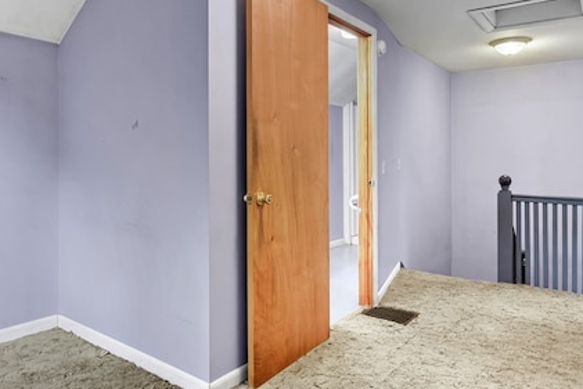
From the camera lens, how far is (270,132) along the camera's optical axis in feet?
7.33

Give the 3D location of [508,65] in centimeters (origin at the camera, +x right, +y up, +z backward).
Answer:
(263, 157, -547)

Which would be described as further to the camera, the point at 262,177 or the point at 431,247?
the point at 431,247

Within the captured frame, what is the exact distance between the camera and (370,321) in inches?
122

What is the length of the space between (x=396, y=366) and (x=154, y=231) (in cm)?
145

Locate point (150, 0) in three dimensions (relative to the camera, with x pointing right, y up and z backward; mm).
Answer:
(-738, 1012, -2242)

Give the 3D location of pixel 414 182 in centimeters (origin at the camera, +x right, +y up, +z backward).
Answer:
(126, 14, -467)

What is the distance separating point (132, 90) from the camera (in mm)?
2372

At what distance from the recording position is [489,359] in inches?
101

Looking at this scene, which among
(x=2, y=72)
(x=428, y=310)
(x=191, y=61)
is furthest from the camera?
(x=428, y=310)

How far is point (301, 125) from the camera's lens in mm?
2467

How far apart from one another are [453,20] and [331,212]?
9.59 feet

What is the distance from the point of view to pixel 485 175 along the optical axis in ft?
19.0

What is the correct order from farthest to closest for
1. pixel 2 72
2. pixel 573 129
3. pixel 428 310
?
pixel 573 129 > pixel 428 310 > pixel 2 72

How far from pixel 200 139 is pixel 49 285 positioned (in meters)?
1.65

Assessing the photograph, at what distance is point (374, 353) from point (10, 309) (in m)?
2.17

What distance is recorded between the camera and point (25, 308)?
9.11 ft

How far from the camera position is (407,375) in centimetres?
236

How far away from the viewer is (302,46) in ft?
8.01

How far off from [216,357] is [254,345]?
0.60 ft

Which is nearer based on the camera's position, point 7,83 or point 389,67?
point 7,83

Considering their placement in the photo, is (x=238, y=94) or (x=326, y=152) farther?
(x=326, y=152)

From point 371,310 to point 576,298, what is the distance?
5.51ft
